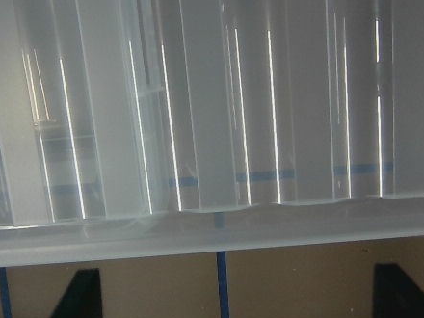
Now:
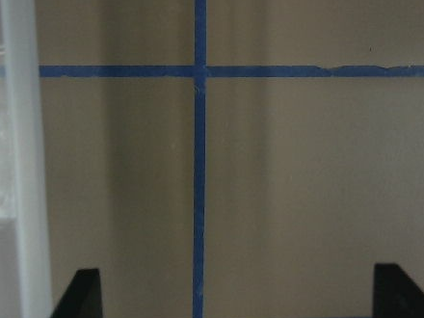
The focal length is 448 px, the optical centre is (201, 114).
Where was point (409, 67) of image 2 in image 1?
out of view
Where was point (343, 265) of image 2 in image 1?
out of view
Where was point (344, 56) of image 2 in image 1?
out of view
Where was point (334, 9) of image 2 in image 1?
out of view
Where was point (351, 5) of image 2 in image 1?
out of view
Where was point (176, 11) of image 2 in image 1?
out of view
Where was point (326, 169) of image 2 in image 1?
out of view
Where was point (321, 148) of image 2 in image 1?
out of view
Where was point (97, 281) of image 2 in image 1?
on the gripper
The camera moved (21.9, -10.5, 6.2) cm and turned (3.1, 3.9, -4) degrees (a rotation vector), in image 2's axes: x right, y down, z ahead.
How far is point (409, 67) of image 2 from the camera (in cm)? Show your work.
Same point in image 1: out of view, so can't triangulate
Depth ≈ 39.4 cm
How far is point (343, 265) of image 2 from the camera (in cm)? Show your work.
Same point in image 1: out of view, so can't triangulate
Depth ≈ 41.9 cm
